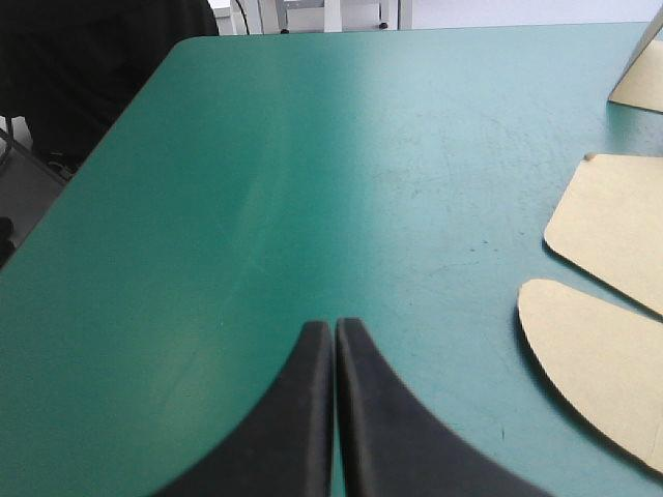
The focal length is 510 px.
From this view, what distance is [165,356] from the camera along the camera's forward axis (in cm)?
26.9

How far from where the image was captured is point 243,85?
49.4cm

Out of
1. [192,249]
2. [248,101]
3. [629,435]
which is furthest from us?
[248,101]

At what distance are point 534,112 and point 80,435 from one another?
0.401m

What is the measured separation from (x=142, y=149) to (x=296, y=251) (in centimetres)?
17.8

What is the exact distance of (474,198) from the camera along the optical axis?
35.5 cm

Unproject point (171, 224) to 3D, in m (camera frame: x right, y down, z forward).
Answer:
(-0.105, 0.001, 0.347)

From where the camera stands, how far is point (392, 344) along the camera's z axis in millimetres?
269

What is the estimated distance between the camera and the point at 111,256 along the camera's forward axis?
12.84 inches

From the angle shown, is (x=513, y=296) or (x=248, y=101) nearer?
(x=513, y=296)

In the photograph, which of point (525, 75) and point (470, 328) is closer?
point (470, 328)

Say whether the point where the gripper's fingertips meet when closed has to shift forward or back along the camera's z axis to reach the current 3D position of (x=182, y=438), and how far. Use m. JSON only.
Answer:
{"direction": "forward", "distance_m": 0.116}

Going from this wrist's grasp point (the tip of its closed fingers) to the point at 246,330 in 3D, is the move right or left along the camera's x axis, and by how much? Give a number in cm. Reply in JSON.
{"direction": "left", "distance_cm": 4.6}

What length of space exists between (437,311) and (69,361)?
19.7 centimetres

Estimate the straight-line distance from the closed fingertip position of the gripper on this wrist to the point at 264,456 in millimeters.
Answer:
54

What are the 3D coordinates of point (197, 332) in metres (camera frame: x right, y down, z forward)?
(-0.071, 0.060, 0.279)

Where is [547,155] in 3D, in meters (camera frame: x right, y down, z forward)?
(0.167, -0.051, 0.390)

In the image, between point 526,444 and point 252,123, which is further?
point 252,123

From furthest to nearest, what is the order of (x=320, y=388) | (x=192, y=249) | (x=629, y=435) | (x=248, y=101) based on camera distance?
(x=248, y=101), (x=192, y=249), (x=629, y=435), (x=320, y=388)

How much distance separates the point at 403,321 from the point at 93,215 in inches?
8.86

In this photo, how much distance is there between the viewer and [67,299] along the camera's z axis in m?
0.300

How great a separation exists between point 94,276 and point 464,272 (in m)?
0.222

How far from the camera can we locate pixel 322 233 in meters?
0.335

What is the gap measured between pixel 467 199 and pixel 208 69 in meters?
0.307

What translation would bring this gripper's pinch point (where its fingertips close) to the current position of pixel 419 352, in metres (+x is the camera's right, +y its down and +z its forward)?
(0.046, 0.035, 0.145)

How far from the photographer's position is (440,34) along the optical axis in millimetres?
567

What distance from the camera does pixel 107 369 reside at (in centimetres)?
26.5
